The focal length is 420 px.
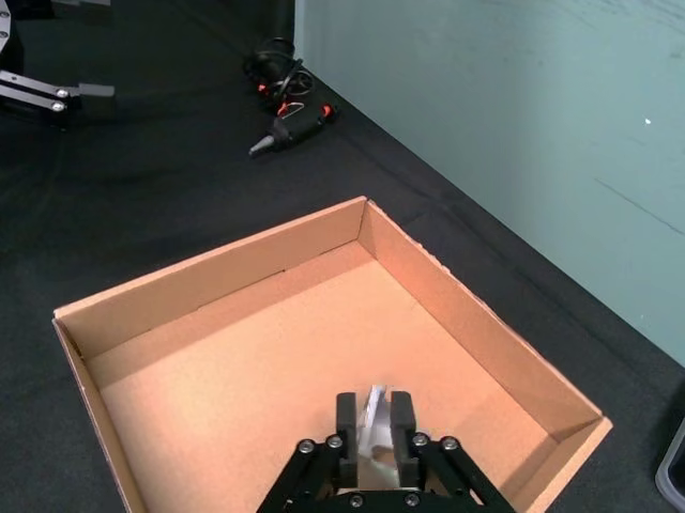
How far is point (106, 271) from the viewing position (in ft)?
0.892

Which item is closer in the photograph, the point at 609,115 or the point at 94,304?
the point at 94,304

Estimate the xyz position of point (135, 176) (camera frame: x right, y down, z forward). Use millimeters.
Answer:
(-167, -65, 339)

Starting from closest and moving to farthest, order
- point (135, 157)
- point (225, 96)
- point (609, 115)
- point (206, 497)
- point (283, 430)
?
point (206, 497), point (283, 430), point (135, 157), point (225, 96), point (609, 115)

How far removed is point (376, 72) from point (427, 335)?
69.1 cm

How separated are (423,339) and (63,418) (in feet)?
0.672

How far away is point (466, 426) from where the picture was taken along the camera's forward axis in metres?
0.239

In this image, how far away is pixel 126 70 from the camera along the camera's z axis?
1.490ft

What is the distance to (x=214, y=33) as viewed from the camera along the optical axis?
1.829ft

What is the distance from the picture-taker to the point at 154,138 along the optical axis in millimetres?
378

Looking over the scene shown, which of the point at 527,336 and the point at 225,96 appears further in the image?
the point at 225,96

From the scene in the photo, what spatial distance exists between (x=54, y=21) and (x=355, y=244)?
0.487m

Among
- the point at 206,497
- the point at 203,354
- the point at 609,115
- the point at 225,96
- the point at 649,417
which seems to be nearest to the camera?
the point at 206,497

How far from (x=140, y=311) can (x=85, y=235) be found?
0.322ft

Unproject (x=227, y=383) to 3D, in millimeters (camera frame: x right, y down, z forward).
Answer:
(-63, 70, 233)

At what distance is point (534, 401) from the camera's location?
0.245m

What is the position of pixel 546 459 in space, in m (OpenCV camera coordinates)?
(0.113, 0.112, 0.231)

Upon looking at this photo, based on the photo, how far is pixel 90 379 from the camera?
216 mm

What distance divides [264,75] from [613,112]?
42.0 cm

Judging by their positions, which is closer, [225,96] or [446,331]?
[446,331]

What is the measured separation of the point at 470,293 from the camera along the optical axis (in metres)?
0.258

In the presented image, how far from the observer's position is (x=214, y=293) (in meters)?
0.263

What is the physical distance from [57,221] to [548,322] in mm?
358
